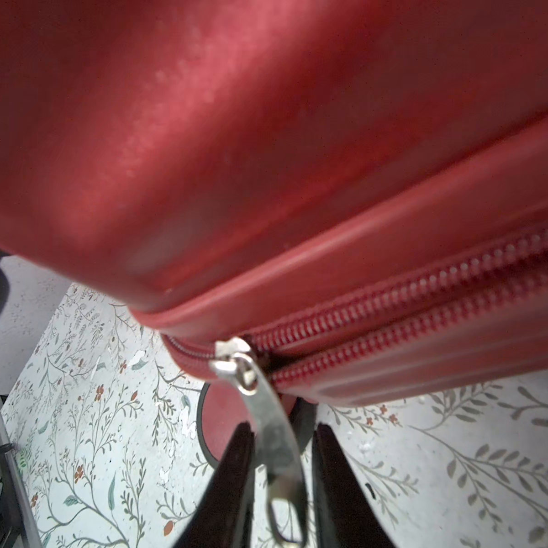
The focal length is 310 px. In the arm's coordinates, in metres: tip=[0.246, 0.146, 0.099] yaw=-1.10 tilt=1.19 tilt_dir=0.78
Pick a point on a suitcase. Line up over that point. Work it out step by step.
Suitcase: at (418, 192)
Going straight down, the gripper lands at: (284, 445)
Offset right in the image ≈ 0.061 m
Offset up in the image ≈ 0.024 m
Image right, in the arm's axes = (cos(yaw), sin(yaw)) = (cos(-1.10), sin(-1.10)) = (0.454, -0.891)
Image up, in the arm's axes = (-sin(yaw), cos(yaw)) = (0.891, 0.454)
Move = offset right * image right + offset up * image up = 0.061 * (0.454, -0.891) + 0.024 * (0.891, 0.454) = (0.049, -0.043) m
New position = tip + move = (0.246, 0.146) + (0.049, -0.043) = (0.295, 0.103) m
Distance to move = sqrt(0.049^2 + (-0.043)^2) = 0.065 m
Lined up already (within 0.02 m)? 0.065 >= 0.02, so no
